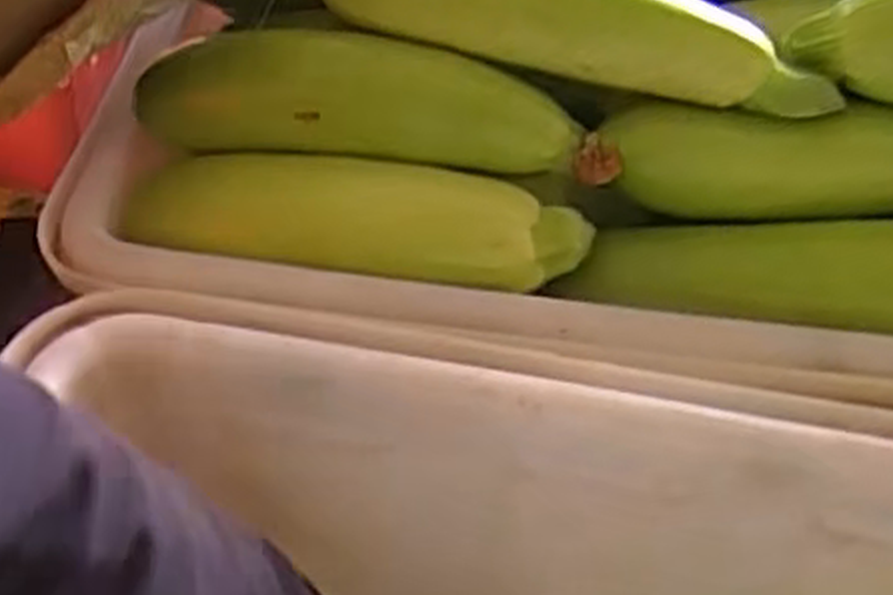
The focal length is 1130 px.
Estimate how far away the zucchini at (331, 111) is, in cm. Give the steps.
Edges: (133, 94), (582, 131)
Physical size: about 21.4 cm
Size in the image = sqrt((582 - 133)^2 + (131 - 94)^2) = 451 px
Distance from the camera = focal length * physical size / size in the image = 1130 * 21.4 / 451 = 53.6 cm
